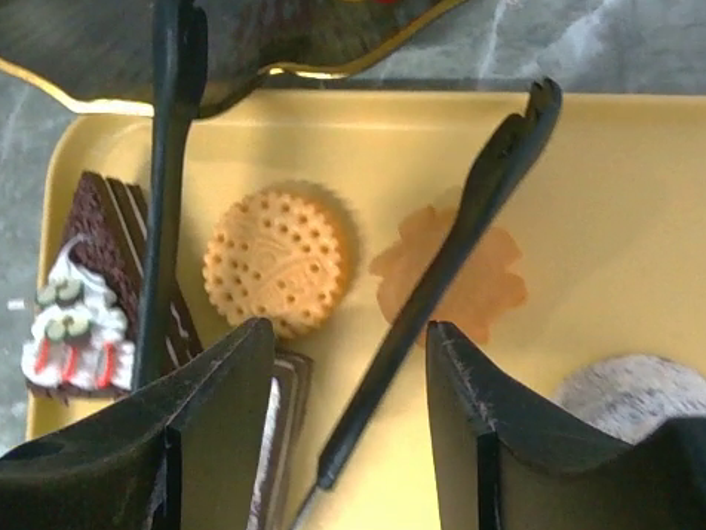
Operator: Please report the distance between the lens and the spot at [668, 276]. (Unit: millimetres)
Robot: The camera is 190 millimetres from the spot at [668, 276].
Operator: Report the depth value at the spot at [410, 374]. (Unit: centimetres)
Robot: 20.8 centimetres.
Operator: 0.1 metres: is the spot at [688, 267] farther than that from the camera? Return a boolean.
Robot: True
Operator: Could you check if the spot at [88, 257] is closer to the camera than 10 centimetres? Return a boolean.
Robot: False
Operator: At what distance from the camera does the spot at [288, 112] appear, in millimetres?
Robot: Roughly 214 millimetres.
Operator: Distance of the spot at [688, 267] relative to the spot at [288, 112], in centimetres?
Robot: I'd say 13.5 centimetres.
